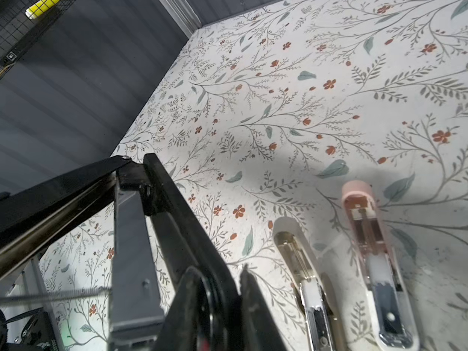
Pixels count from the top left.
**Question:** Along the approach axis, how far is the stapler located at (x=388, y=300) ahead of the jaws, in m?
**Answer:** Approximately 0.050 m.

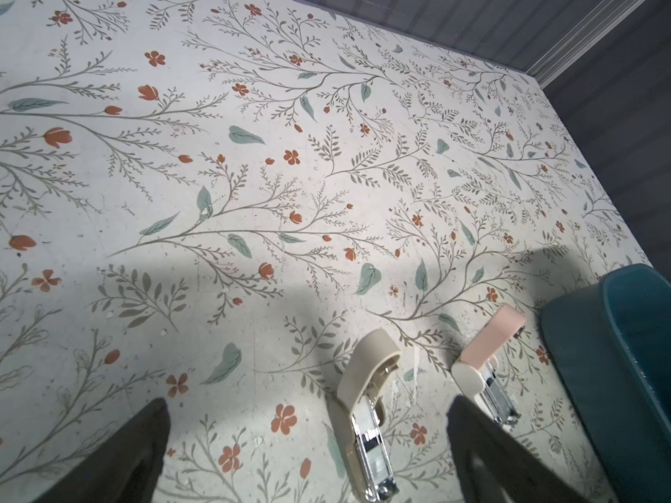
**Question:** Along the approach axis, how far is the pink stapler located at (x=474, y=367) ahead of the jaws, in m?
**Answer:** Approximately 0.096 m.

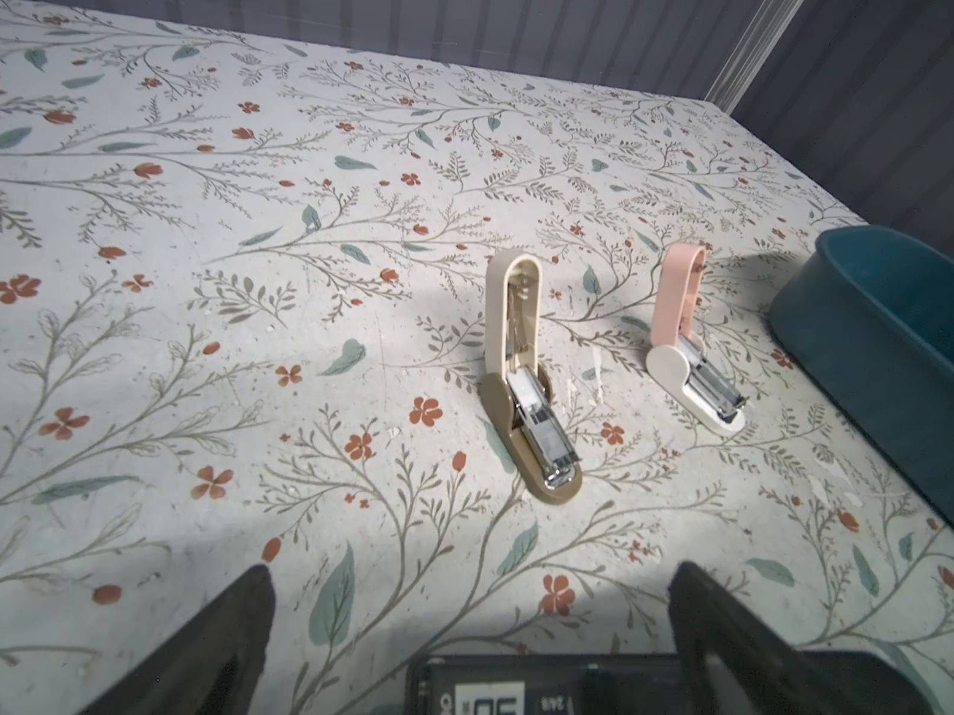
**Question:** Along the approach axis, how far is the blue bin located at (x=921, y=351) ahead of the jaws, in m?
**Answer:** Approximately 0.144 m.

